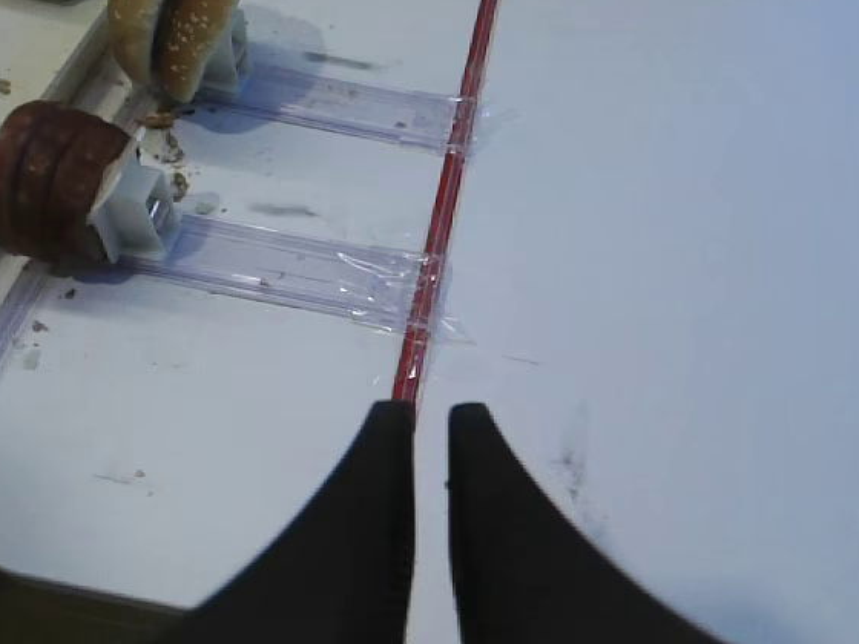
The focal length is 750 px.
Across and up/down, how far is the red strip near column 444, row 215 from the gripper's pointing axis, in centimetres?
right: 0.7; down: 4.3
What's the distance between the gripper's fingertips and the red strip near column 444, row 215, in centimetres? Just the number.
25.1
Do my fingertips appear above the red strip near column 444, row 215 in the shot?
no
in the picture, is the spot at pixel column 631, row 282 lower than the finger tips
no
